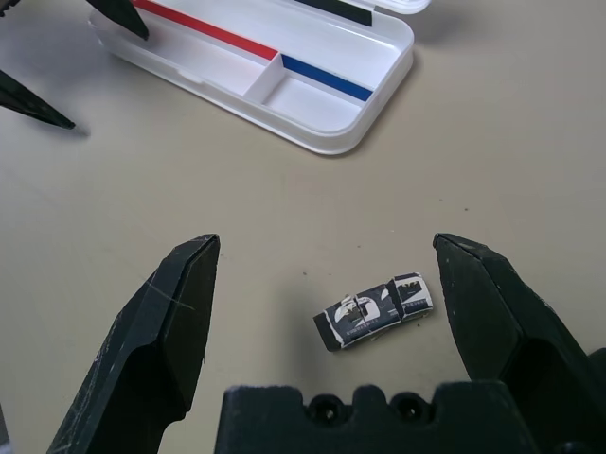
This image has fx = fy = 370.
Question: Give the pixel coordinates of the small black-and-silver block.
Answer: [375, 311]

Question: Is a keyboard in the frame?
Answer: no

